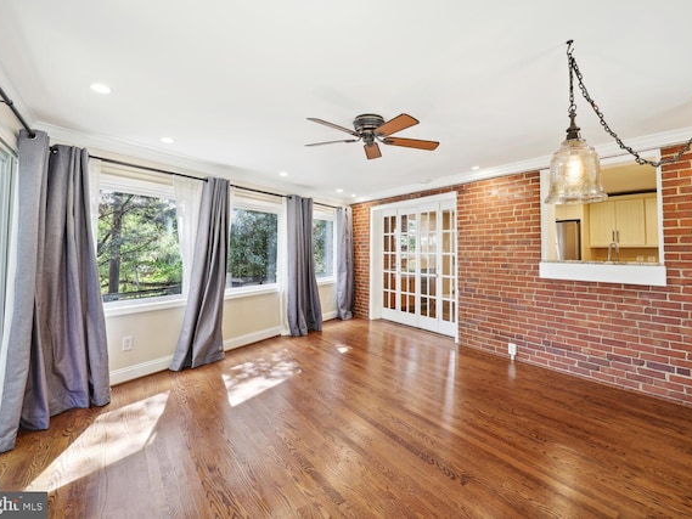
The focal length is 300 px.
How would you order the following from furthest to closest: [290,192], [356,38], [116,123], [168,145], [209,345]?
[290,192] > [209,345] > [168,145] > [116,123] > [356,38]

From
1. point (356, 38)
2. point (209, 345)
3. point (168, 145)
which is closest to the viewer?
point (356, 38)

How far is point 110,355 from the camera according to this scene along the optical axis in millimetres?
2912

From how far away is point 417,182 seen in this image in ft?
14.5

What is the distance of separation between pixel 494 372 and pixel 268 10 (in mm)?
3465

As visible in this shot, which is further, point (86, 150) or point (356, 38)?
point (86, 150)

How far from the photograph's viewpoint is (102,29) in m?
1.46

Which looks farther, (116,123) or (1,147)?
(116,123)

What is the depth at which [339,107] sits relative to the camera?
84.1 inches

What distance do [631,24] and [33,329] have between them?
3912 mm

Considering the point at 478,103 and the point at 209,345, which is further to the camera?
the point at 209,345

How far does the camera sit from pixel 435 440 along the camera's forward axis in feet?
6.69

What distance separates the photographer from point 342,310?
5.45 meters

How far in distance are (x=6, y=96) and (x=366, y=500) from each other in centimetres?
296

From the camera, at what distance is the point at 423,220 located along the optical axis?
475 centimetres

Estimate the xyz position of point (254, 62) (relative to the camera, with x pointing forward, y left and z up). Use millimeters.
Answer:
(1682, 496, 1080)

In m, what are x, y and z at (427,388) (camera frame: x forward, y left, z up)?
(2.81, -0.76, -1.20)

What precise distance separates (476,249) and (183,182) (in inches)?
139

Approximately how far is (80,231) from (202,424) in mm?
1841

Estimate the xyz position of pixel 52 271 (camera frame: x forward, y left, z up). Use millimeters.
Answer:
(2371, 2222, -92)

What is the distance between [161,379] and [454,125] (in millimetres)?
3560

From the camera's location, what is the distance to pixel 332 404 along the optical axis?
8.35 feet

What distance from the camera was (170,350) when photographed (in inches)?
131
